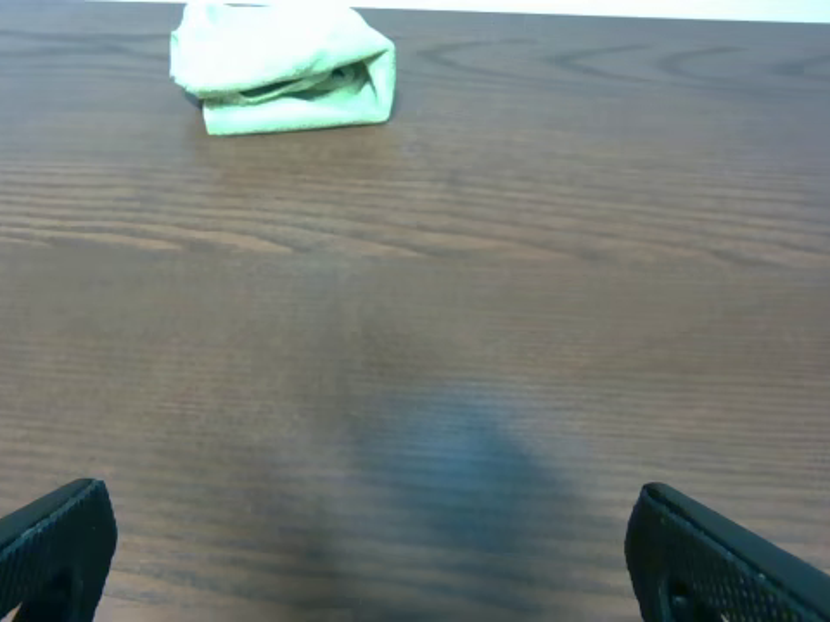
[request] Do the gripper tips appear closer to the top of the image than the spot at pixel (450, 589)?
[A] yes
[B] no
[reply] [A]
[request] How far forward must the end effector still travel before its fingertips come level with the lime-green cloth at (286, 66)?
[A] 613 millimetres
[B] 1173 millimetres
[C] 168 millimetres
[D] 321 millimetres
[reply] [D]
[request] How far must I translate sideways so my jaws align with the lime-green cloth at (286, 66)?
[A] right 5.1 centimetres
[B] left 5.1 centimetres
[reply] [B]
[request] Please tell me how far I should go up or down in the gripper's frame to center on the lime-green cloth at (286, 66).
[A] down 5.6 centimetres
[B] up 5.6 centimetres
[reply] [B]
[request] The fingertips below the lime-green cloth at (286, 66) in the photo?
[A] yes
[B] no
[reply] [A]
